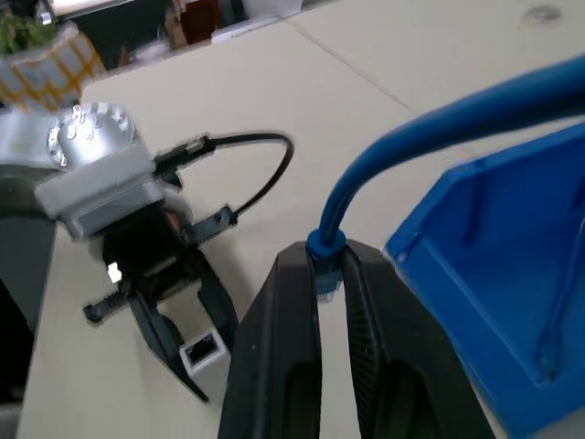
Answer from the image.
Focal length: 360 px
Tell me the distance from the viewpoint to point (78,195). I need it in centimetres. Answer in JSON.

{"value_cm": 15.0}

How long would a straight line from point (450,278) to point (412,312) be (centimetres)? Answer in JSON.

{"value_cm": 13.6}

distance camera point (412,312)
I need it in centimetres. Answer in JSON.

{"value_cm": 6.7}

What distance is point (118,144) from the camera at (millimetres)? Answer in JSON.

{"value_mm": 218}

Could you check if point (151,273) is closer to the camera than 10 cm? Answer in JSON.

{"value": false}

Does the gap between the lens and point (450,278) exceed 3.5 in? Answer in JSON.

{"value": true}

